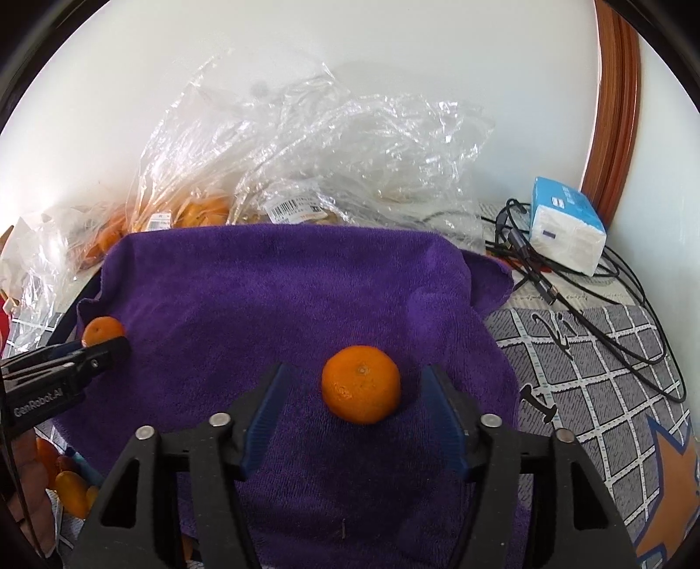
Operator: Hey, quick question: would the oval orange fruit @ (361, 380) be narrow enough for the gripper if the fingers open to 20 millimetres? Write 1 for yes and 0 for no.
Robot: 0
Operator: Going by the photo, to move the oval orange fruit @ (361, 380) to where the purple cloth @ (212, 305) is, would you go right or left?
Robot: left
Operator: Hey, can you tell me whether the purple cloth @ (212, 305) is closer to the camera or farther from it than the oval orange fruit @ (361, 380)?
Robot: farther
